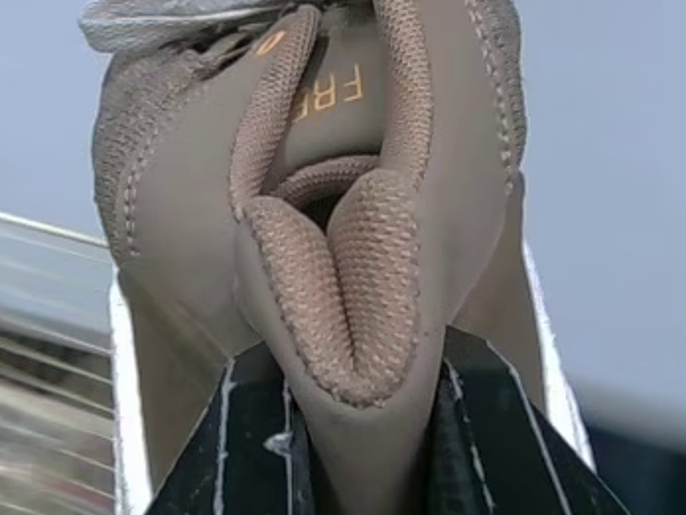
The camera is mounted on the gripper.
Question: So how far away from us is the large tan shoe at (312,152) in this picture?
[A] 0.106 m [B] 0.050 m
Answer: A

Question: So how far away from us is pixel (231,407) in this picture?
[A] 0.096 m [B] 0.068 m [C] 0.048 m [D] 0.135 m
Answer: B

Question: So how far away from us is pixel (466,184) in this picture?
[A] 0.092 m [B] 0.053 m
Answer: A

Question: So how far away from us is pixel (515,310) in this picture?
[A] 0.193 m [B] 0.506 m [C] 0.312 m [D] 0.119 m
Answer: D

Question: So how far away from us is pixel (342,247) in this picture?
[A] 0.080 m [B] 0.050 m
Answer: A

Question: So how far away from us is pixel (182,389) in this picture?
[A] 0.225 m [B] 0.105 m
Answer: B

